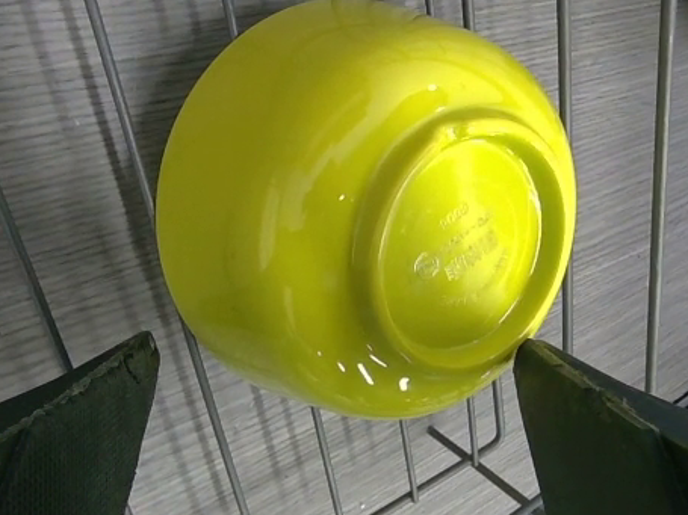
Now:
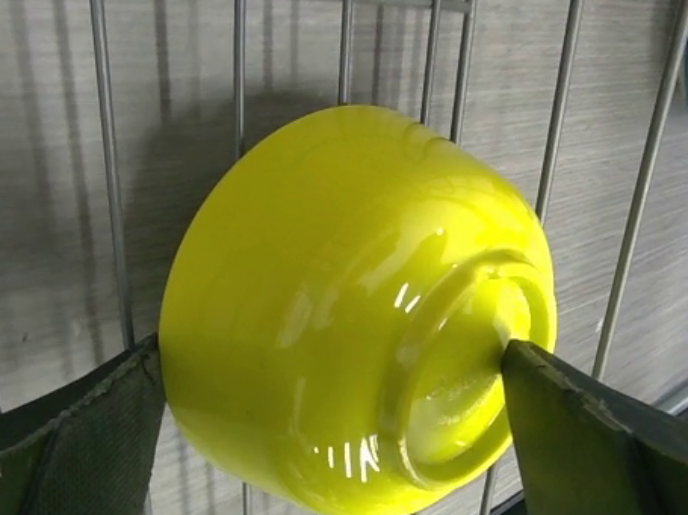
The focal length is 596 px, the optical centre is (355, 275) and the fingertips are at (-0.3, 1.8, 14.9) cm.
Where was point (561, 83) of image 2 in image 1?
[561, 14]
